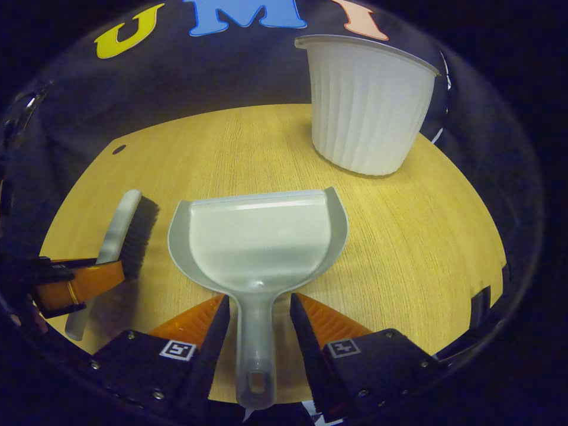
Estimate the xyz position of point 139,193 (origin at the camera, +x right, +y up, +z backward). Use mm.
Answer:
(-182, 31, -190)

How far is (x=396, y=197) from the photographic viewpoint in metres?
0.26

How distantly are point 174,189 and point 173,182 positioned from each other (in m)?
0.02

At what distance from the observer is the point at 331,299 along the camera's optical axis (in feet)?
0.55

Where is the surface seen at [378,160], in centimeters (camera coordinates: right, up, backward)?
(14.8, 9.2, -25.7)

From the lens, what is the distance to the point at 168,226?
21.5cm

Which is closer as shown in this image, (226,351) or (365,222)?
(226,351)

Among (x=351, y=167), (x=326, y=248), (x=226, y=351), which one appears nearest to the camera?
(x=226, y=351)

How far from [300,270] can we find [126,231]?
20.5 cm

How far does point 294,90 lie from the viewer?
450 millimetres

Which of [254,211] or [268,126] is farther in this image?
[268,126]

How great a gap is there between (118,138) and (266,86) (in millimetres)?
560

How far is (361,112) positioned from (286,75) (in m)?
0.36

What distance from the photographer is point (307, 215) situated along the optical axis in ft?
0.74

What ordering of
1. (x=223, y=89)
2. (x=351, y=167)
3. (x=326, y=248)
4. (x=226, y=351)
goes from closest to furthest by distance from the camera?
(x=226, y=351) < (x=326, y=248) < (x=351, y=167) < (x=223, y=89)

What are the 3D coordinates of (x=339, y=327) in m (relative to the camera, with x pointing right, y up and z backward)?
(0.037, -0.078, -0.092)

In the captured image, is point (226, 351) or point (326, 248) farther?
point (326, 248)

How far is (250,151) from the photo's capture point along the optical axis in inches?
12.54

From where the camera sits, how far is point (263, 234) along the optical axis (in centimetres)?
21.0

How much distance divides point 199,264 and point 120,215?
4.76 inches

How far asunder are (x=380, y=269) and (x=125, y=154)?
0.60 m

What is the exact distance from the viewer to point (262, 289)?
169mm

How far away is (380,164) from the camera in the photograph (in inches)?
10.28
